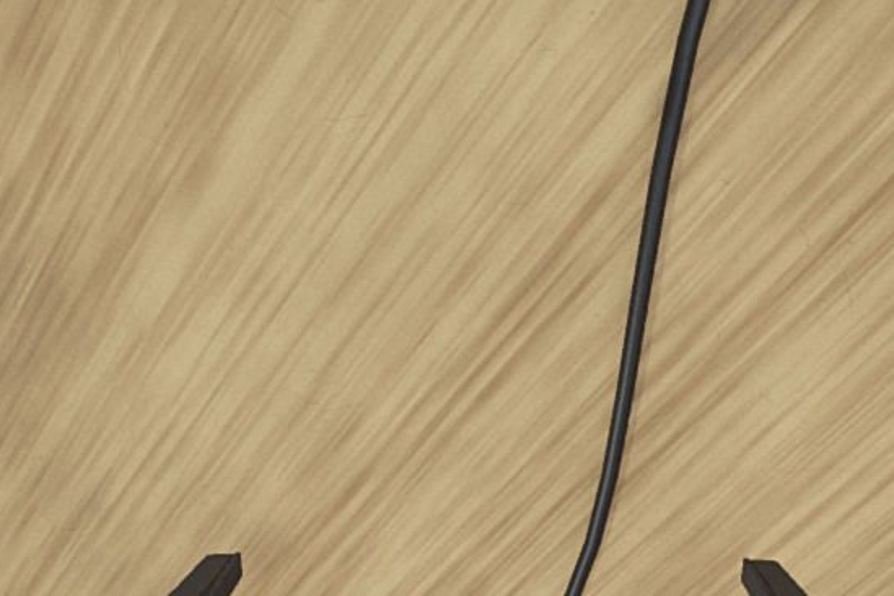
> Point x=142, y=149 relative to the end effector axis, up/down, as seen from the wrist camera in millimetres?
up by 84 millimetres
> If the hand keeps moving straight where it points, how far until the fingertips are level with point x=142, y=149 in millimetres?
~103 millimetres
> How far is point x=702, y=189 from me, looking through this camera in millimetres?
~226 millimetres
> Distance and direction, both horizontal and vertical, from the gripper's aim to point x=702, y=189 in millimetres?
right by 64 millimetres, up by 72 millimetres
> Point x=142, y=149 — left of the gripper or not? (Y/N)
Y
